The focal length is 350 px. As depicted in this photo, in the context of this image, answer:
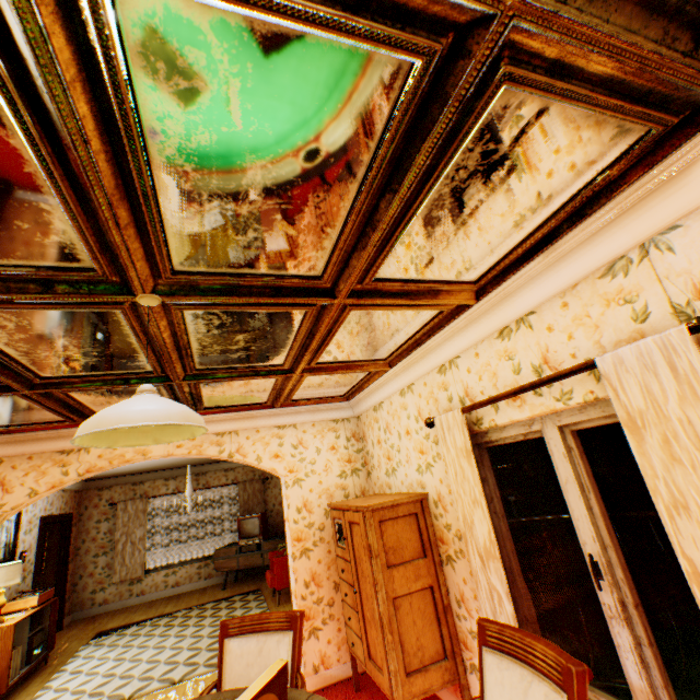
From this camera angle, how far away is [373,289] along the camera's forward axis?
206 cm

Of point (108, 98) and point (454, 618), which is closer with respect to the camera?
point (108, 98)

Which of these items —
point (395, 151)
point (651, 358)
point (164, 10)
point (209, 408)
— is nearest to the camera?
point (164, 10)

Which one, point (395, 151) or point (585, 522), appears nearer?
point (395, 151)

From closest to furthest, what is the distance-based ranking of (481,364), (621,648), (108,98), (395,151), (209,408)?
(108,98) < (395,151) < (621,648) < (481,364) < (209,408)

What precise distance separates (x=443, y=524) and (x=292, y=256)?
284 centimetres

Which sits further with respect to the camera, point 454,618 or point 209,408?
point 209,408

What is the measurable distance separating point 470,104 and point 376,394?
356 cm

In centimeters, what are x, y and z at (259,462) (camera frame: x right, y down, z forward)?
(-118, 146, 457)

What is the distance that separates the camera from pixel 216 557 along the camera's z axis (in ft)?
30.1

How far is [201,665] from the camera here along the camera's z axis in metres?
4.90

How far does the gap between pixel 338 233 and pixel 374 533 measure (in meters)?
2.74

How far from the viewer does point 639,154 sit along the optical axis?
4.56 ft

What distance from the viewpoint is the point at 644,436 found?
5.09ft

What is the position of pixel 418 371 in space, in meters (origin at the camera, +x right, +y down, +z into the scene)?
(0.68, 0.21, 3.46)

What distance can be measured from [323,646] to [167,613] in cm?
574

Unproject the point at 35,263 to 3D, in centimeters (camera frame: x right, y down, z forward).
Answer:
(-127, -35, 142)

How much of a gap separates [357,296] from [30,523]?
873 cm

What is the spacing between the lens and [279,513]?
10.7 meters

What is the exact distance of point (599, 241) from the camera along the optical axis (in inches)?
69.7

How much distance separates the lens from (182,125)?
100cm

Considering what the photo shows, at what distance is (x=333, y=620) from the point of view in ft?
13.7

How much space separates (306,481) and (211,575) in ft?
24.4
